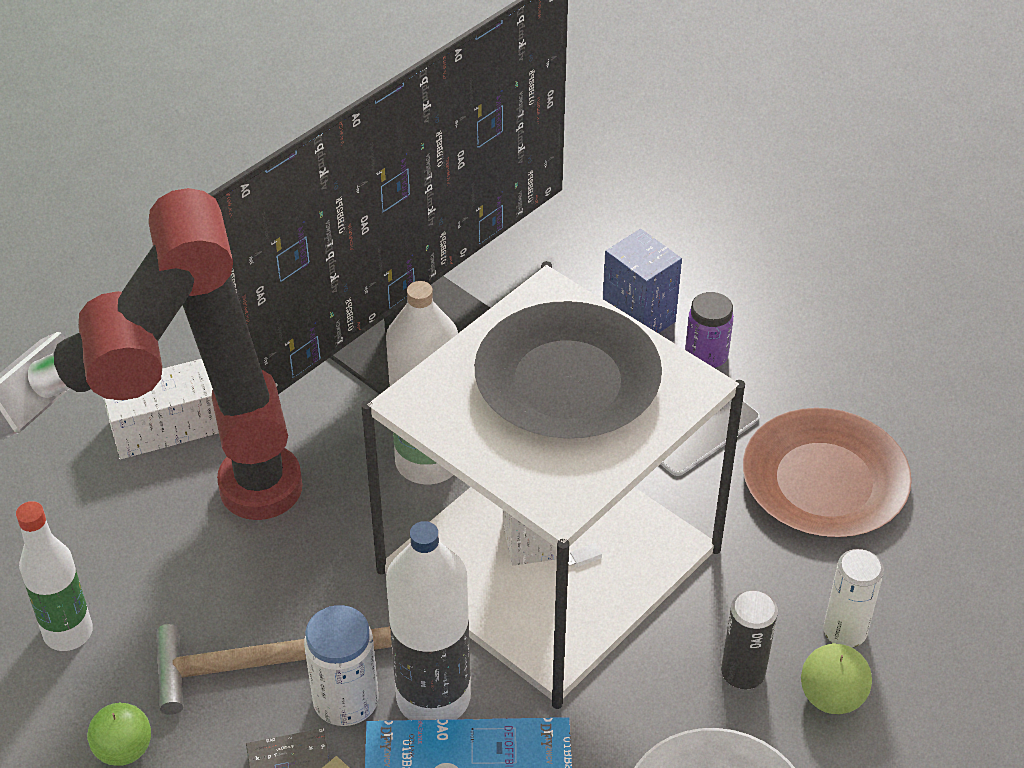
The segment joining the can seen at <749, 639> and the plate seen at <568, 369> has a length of 1.2 ft.
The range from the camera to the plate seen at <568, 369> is 6.6 ft.
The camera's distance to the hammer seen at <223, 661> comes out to 6.8 ft.
